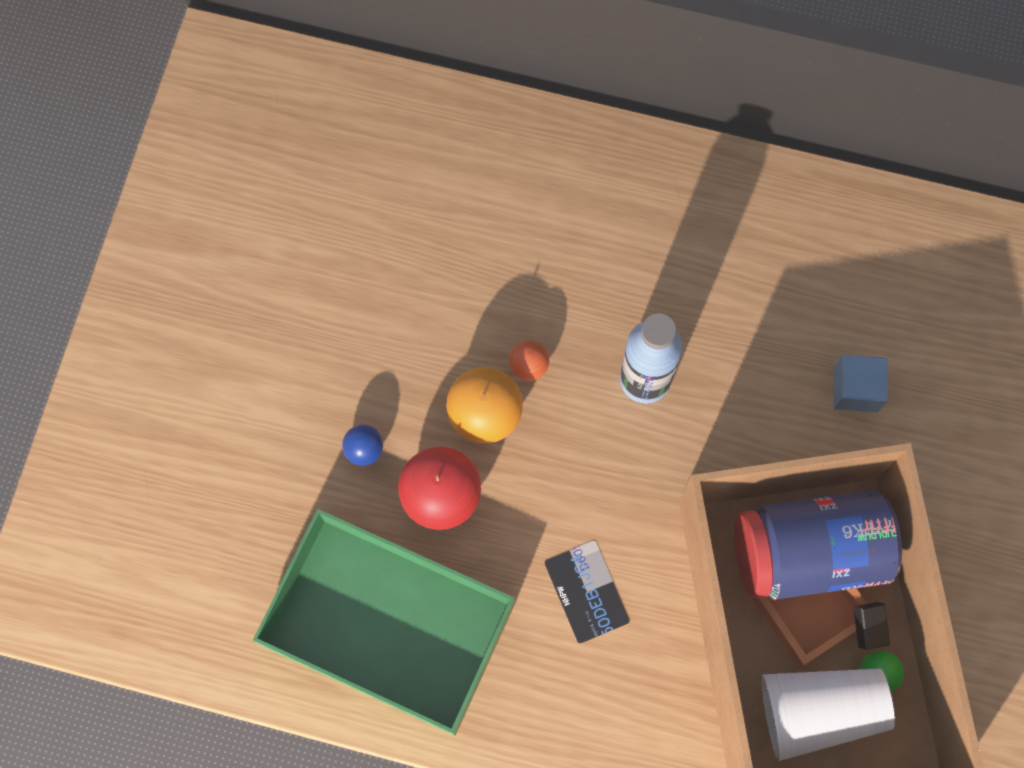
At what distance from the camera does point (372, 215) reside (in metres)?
1.589

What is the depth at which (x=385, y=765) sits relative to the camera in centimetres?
229.7

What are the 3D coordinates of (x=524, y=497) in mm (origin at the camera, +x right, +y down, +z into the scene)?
(12, 110, 1507)

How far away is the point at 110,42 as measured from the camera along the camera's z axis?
2.627 m

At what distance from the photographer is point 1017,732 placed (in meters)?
1.443

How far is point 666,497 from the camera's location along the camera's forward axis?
150.7cm

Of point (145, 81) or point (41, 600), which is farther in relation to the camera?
point (145, 81)

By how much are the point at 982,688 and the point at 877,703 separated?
148 millimetres

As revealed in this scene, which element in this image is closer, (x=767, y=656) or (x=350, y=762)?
(x=767, y=656)

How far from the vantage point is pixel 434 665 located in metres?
1.461

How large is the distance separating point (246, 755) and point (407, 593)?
94.2 centimetres

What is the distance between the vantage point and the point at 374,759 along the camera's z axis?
7.546 ft

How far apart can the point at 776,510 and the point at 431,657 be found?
0.352 m

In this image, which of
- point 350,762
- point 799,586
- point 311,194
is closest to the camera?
point 799,586

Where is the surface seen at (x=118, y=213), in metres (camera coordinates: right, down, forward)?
(-0.403, -0.175, 1.592)

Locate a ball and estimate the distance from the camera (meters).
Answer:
(362, 444), 1.483 meters

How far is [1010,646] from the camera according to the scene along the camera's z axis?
4.806 feet
